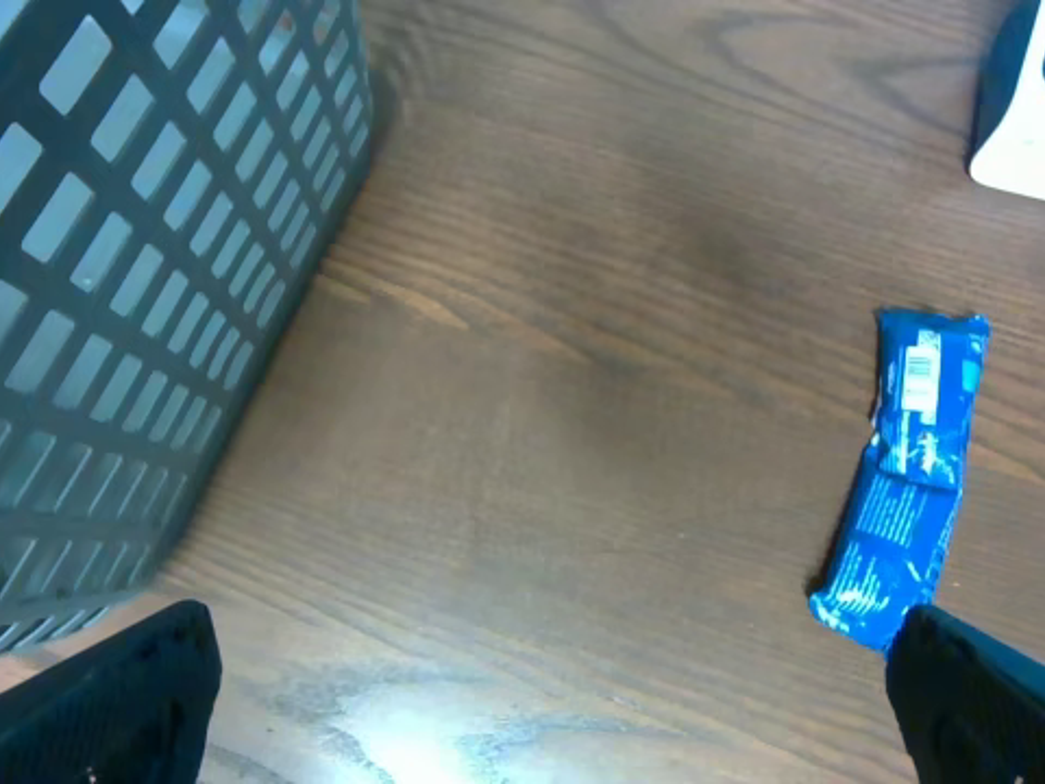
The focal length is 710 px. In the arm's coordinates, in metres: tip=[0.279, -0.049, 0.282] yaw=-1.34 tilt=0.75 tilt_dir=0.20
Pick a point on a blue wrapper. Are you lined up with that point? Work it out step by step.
Blue wrapper: at (908, 486)
Spot straight below the gripper: (526, 613)
Offset right in the image ≈ 0.202 m
Offset up in the image ≈ 0.068 m
Image right, in the arm's axes = (cos(yaw), sin(yaw)) = (cos(-1.34), sin(-1.34)) = (0.229, -0.973)
Image up, in the arm's axes = (-sin(yaw), cos(yaw)) = (0.973, 0.229)
Move = offset right × image right + offset up × image up = 0.202 × (0.229, -0.973) + 0.068 × (0.973, 0.229) = (0.112, -0.181) m
New position = tip + move = (0.279, -0.049) + (0.112, -0.181) = (0.391, -0.230) m
Distance to move = √(0.112² + (-0.181)²) = 0.213 m
Lined up (within 0.02 m)? 0.213 ≥ 0.02, so no
